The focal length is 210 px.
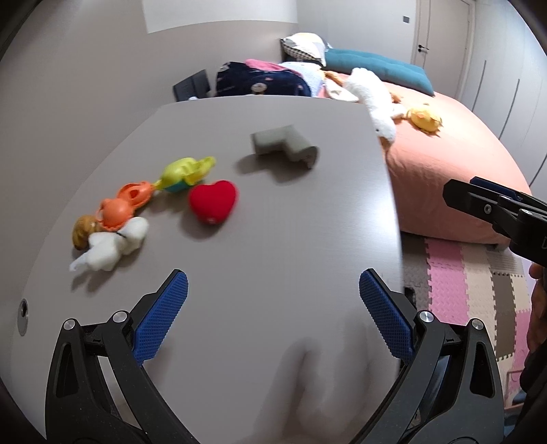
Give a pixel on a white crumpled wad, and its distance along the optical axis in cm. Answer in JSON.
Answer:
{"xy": [113, 244], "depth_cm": 16.0}

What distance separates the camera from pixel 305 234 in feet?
0.602

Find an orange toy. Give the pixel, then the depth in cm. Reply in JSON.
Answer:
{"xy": [123, 203], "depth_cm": 18.8}

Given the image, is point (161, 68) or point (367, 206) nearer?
point (367, 206)

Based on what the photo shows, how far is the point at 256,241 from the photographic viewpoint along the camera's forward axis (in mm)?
181

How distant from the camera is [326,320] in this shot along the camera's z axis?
13.6 centimetres

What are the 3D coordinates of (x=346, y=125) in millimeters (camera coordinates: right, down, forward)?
(115, -150, 303)

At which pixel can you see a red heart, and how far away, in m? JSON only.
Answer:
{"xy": [212, 202], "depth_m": 0.182}

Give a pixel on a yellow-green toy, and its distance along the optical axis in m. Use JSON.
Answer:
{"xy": [185, 172], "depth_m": 0.207}

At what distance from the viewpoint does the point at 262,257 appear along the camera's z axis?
17.2 centimetres

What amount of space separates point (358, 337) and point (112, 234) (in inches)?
9.29

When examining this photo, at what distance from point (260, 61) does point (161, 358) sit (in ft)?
2.701

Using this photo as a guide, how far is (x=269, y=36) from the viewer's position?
1.015m

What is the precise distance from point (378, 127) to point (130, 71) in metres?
0.816

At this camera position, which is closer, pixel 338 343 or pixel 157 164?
pixel 338 343

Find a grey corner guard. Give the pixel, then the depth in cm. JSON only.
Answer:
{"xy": [284, 145], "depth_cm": 22.4}

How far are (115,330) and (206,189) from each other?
0.155 metres

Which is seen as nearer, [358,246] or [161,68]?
[358,246]

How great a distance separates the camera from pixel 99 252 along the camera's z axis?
0.150 meters

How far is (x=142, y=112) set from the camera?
0.382 meters

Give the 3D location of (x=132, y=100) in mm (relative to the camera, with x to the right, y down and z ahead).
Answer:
(-321, -266, 340)

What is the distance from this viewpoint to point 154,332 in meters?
0.069
